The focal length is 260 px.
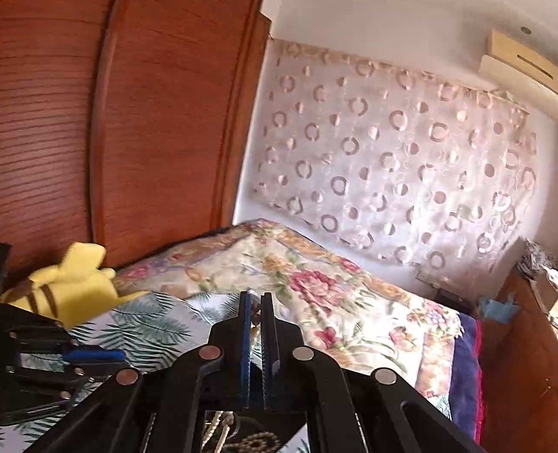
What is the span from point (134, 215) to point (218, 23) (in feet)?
3.085

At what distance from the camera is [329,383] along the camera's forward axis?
2.64 inches

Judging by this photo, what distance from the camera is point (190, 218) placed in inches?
50.78

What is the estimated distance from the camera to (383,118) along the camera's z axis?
1.755m

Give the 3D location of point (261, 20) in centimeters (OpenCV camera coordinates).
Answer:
(-10.0, -175.7, 174.1)

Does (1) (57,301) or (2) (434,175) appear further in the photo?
(2) (434,175)

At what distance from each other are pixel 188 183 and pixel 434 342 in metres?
1.364

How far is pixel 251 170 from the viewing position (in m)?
2.416

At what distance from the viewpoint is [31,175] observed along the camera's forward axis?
0.548 meters

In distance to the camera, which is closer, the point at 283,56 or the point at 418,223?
the point at 418,223

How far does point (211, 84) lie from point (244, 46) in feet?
0.966

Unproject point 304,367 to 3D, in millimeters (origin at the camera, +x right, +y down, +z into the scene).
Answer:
(9, 45, 75)

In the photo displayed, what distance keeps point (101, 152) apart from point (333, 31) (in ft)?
6.548

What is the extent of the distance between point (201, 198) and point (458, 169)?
1.750 metres

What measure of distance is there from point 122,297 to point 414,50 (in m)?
2.320

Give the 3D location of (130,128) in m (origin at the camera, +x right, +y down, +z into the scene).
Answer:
(-0.530, -0.366, 0.805)

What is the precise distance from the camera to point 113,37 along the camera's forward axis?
0.569 metres

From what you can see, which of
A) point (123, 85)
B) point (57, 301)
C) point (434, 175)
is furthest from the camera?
point (434, 175)

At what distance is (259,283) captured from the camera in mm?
1110

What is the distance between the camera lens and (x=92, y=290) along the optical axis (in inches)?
23.65

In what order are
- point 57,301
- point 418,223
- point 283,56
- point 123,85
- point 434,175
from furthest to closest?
1. point 283,56
2. point 418,223
3. point 434,175
4. point 123,85
5. point 57,301

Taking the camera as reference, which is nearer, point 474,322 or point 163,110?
point 163,110

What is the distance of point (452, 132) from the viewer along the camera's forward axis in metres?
1.523
